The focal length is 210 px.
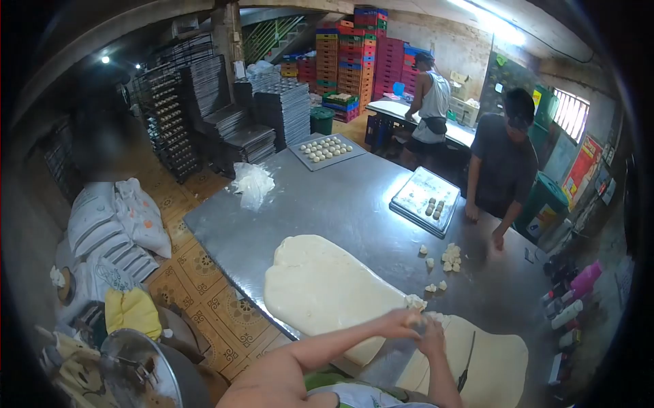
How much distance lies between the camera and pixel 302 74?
3990 millimetres

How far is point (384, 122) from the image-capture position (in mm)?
2659

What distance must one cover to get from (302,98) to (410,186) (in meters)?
1.60

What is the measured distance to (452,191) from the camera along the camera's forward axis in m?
1.17

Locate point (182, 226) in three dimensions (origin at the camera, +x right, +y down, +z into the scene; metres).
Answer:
(-1.511, 0.213, 1.920)

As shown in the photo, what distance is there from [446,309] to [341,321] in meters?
0.44

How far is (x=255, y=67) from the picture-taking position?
159.74 inches

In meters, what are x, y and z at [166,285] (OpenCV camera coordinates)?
(-1.410, 0.721, 1.435)

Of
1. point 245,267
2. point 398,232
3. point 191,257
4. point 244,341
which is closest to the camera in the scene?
point 245,267

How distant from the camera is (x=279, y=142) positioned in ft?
7.29

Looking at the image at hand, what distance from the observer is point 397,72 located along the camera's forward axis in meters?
3.38

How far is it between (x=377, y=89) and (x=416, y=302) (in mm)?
4199

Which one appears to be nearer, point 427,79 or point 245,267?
point 245,267

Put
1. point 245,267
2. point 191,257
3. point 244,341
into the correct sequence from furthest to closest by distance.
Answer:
point 191,257, point 244,341, point 245,267

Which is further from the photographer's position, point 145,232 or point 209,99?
point 209,99

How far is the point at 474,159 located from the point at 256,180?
4.261 feet

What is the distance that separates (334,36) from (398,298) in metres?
4.29

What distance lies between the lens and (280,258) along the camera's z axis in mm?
819

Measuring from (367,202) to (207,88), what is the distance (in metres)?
2.11

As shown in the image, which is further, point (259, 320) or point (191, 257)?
point (191, 257)

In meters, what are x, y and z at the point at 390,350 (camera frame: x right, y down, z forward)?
(0.246, 0.506, 0.582)

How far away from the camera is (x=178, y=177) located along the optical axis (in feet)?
8.42

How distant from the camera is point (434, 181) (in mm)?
1220
